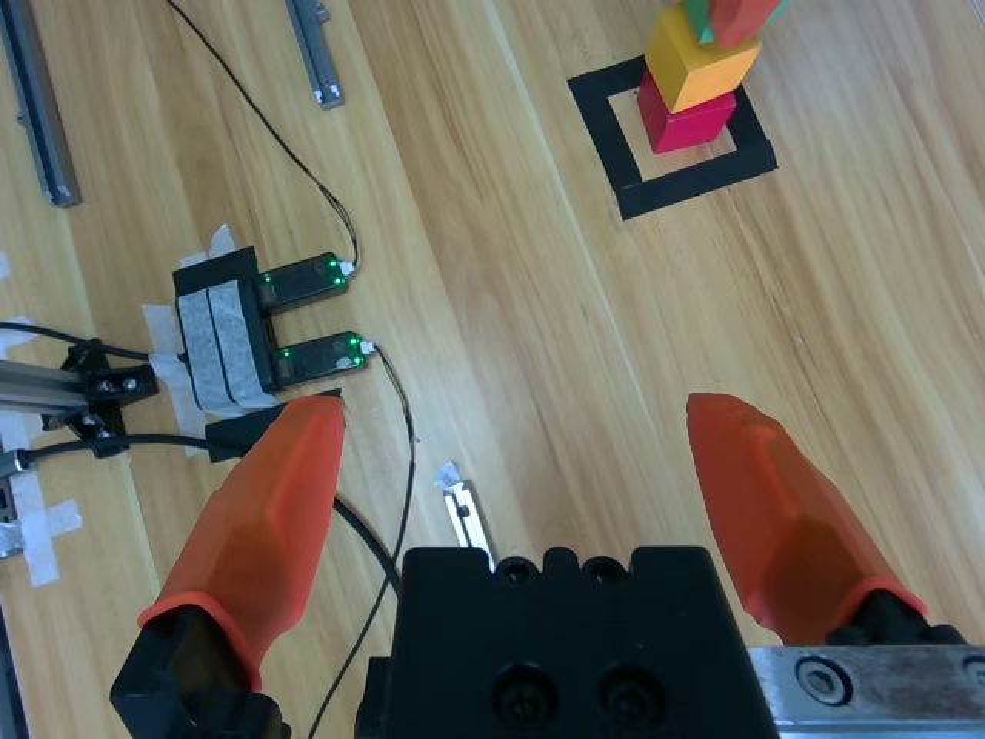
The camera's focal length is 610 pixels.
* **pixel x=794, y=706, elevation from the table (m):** 0.288
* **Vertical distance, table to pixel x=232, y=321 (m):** 0.020
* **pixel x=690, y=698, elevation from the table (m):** 0.297
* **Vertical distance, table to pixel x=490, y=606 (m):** 0.289
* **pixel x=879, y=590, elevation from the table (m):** 0.269
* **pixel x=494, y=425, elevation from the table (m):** 0.000
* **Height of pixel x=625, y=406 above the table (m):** 0.000
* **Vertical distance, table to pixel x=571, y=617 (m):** 0.289
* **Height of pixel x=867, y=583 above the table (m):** 0.268
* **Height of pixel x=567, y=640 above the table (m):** 0.292
